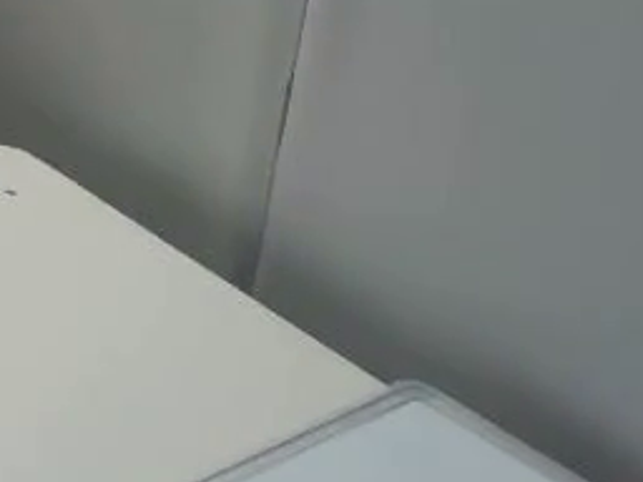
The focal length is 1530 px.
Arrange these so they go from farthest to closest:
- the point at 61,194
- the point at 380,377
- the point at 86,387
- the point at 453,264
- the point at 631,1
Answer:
the point at 61,194 → the point at 380,377 → the point at 453,264 → the point at 86,387 → the point at 631,1

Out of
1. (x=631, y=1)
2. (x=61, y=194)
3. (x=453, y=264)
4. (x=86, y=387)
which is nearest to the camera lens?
(x=631, y=1)

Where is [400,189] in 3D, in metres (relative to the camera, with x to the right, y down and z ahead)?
(0.049, -0.032, 0.983)

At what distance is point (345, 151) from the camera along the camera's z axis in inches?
39.67

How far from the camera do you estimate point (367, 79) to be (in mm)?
980

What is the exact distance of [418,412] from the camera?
93.2cm

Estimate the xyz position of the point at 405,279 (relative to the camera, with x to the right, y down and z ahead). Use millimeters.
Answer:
(54, 25, 995)

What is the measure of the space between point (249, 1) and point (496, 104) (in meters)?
0.208

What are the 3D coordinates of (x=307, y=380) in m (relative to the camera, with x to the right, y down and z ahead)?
(-0.008, 0.087, 0.954)

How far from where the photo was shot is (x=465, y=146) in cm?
93.8

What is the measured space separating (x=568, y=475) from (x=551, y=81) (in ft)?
0.738

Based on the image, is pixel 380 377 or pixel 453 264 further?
pixel 380 377

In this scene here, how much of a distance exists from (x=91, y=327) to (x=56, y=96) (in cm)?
30.7

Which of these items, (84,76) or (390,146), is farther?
(84,76)

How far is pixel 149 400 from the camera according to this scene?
0.900m

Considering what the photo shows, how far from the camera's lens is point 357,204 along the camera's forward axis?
1.011m

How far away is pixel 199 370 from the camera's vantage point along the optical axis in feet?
3.090

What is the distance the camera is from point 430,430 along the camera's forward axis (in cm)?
91.7

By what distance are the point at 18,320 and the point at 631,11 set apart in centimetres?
40.3

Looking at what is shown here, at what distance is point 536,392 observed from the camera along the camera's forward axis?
0.940 m

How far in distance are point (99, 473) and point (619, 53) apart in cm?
35.7

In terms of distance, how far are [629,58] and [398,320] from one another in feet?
0.795
